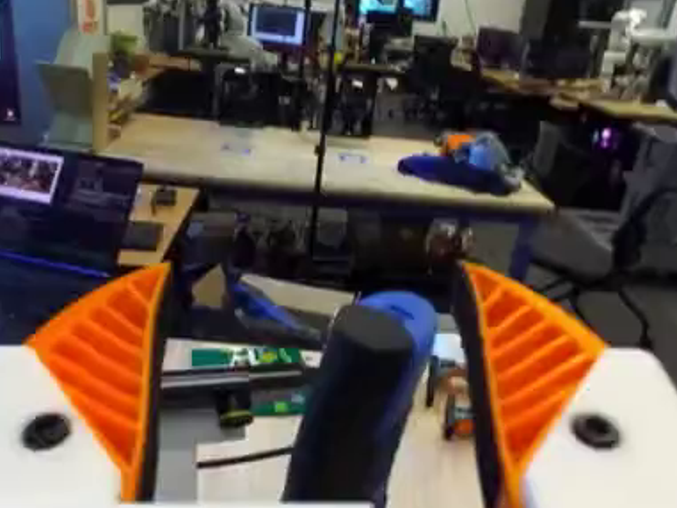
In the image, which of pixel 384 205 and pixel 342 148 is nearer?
pixel 384 205

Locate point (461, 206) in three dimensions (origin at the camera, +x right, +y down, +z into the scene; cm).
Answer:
(45.4, -17.6, 244.5)

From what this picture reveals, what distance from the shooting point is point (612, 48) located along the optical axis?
6018 mm

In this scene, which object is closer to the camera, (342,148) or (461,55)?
(342,148)

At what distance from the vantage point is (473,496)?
2.375 ft

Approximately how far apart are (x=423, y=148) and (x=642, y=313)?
1.380 m

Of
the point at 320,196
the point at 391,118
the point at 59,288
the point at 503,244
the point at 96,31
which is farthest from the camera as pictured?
the point at 391,118

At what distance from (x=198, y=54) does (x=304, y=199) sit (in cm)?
201.4

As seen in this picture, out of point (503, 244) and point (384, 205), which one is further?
point (503, 244)

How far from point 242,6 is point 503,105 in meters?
2.530

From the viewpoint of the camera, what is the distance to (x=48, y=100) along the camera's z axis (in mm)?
2474

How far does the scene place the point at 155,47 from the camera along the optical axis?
17.290 feet

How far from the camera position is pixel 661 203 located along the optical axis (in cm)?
446.8

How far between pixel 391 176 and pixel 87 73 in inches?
48.13

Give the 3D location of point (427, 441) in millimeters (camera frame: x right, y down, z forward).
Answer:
(109, 233, 809)

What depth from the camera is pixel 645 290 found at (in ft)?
12.900

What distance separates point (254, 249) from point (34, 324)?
2043 mm

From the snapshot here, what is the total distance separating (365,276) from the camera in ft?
9.960

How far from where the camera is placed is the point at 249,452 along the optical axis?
2.461 ft

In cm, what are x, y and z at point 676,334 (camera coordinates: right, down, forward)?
(170.5, 41.0, 335.2)

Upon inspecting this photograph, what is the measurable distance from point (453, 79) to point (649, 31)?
1.636 meters

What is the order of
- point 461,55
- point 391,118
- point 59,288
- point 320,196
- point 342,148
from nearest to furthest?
1. point 59,288
2. point 320,196
3. point 342,148
4. point 391,118
5. point 461,55

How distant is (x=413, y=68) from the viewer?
19.651ft
